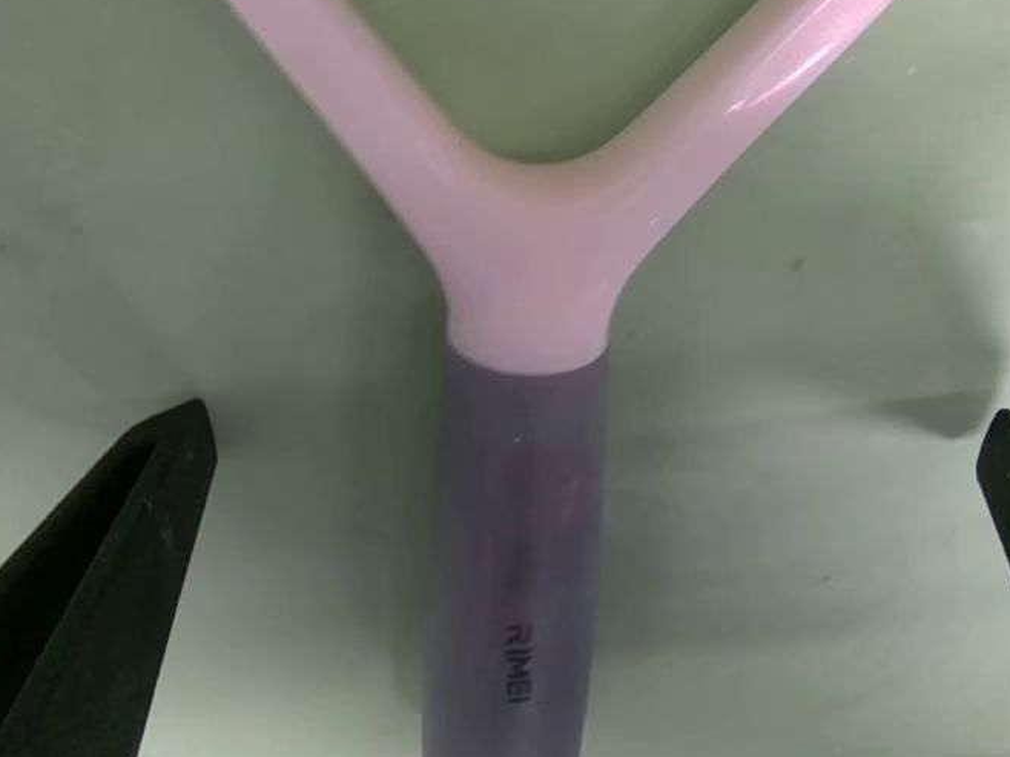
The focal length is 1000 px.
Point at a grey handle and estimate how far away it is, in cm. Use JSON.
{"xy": [524, 421], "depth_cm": 10.6}
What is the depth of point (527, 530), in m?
0.114
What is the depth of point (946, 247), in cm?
11.1
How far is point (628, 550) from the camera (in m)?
0.140
